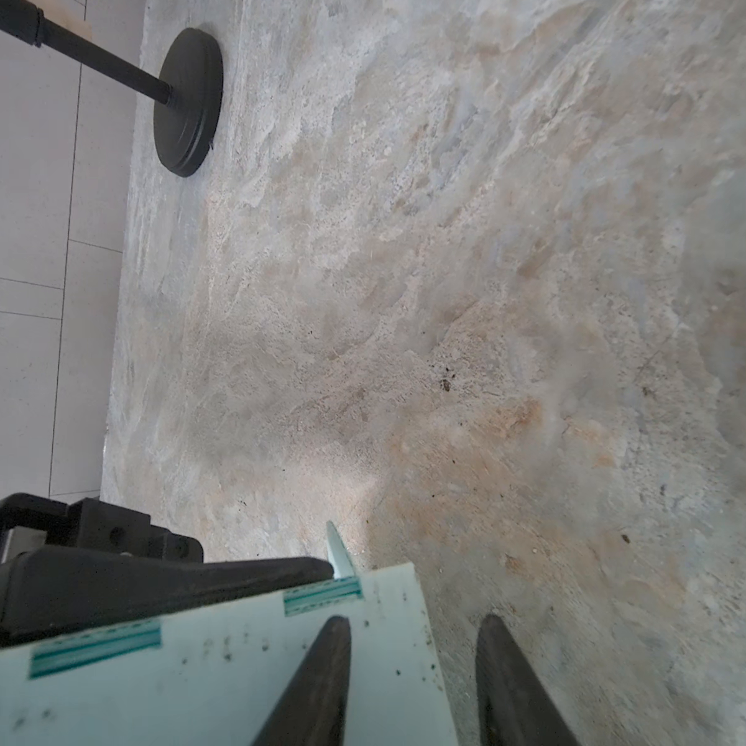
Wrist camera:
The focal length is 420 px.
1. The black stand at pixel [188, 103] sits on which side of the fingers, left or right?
left
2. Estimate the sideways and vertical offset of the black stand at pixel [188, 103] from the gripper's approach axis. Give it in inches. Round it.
7 in to the left; 6 in up
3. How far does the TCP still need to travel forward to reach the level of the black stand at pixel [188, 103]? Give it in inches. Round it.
15 in
